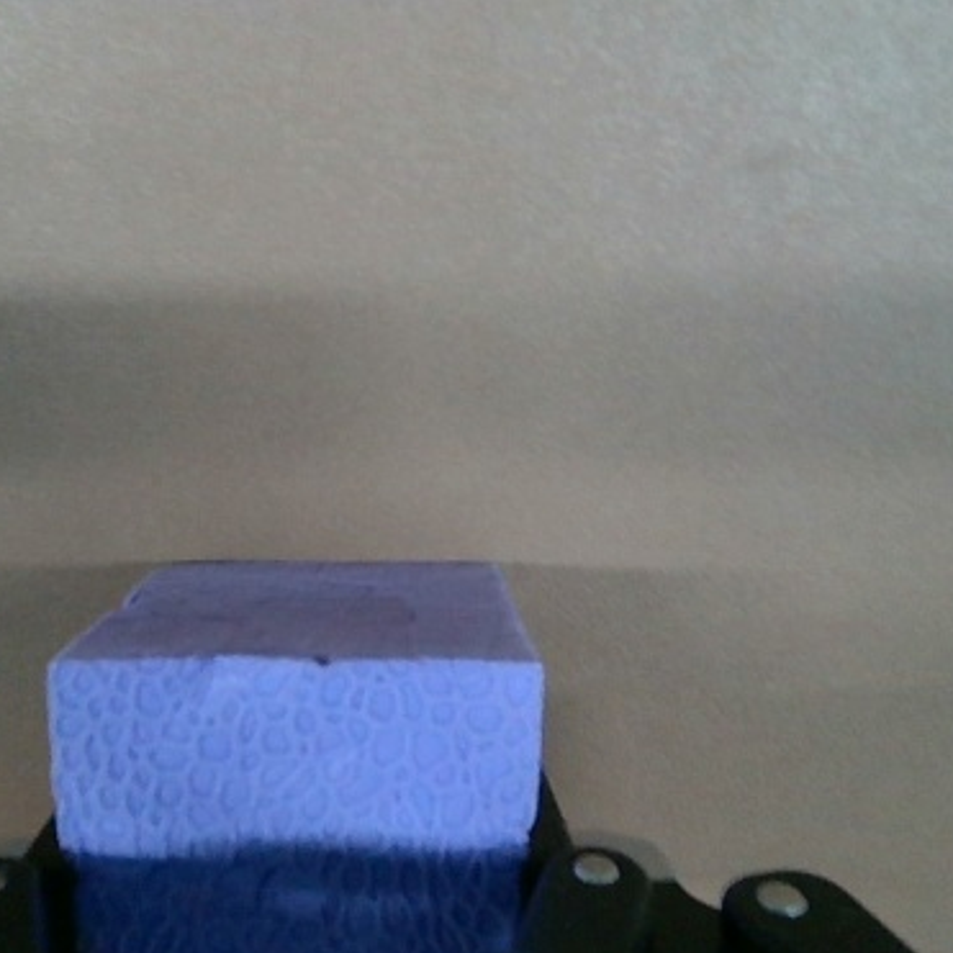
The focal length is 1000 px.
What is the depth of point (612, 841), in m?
0.18
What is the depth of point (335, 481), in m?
0.17
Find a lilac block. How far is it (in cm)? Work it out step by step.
Pixel: (260, 702)
Endpoints: (50, 713), (540, 703)
Size in the image = √((540 − 50)² + (713 − 703)²) = 490 px
Physical size ≈ 5.5 cm
Distance = focal length × physical size ÷ size in the image = 1000 × 5.5 ÷ 490 = 11.2 cm
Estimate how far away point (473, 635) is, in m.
0.12
